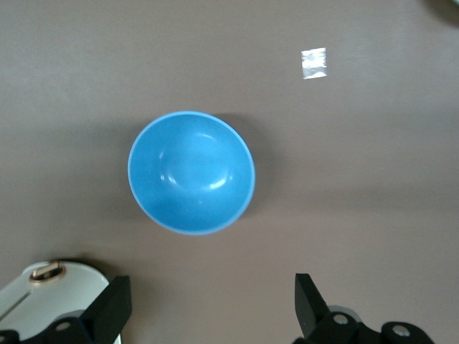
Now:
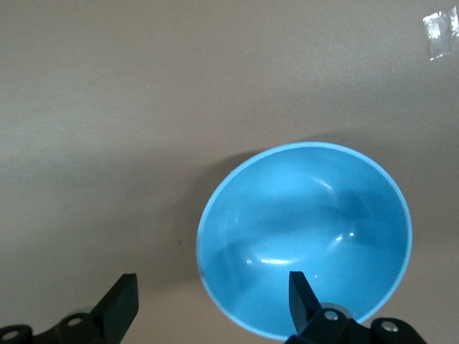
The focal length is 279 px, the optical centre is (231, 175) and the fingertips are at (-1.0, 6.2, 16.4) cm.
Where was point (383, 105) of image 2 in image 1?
[268, 102]
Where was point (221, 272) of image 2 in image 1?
[144, 184]
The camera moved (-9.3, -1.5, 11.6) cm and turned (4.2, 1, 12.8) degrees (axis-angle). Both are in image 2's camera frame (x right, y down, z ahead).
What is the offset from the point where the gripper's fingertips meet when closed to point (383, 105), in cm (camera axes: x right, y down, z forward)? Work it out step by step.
Match in image 1: (268, 102)
Lens distortion: small
Without the rotation = (268, 102) rotated by (-4.2, -1, -12.8) degrees = (248, 118)
Disparity in x = 248 - 383 = -135 px
Pixels from centre = 248 - 231 = 17 px
Depth = (focal length * move right - pixels from centre * move ahead) / disparity = (279 * (-9.3) - 17 * 11.6) / (-135) = (-2594.7 - 197.2) / (-135) = -2791.9 / (-135) = 20.7 cm
Right of the camera = (x - centre x) * depth / focal length = (383 - 231) * 20.7 / 279 = 11.3 cm
Down from the camera = (y - centre y) * depth / focal length = (105 - 175) * 20.7 / 279 = -5.2 cm
Offset = (right, down, depth) - fingertips = (11.3, -5.2, 20.7) - (-1.0, 6.2, 16.4) = (12.3, -11.4, 4.3) cm
If I closed now, would that point be between the fingertips? no
